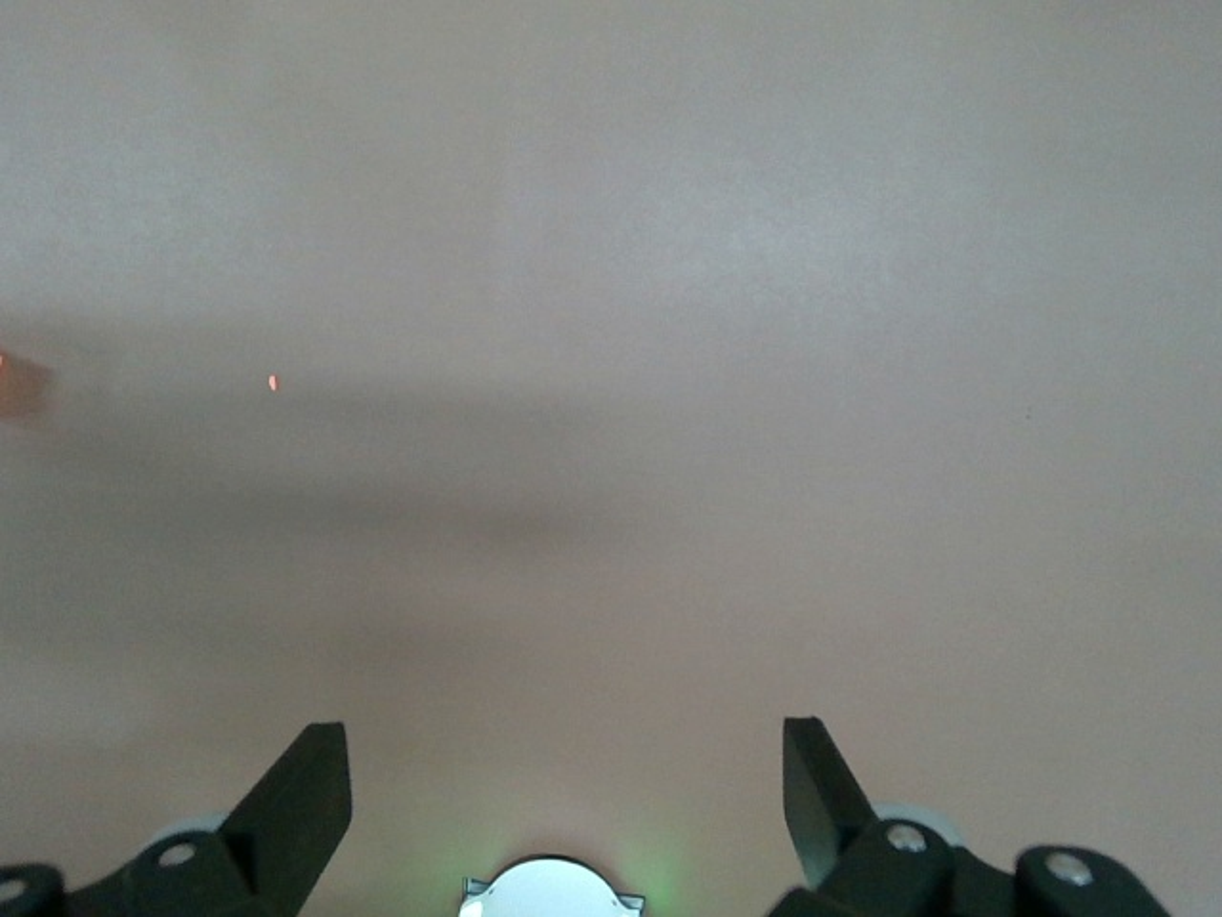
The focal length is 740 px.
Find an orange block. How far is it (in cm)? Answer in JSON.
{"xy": [16, 383], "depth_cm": 66.5}
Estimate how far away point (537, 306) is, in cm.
63.4
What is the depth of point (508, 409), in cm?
65.4
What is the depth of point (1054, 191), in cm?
59.9
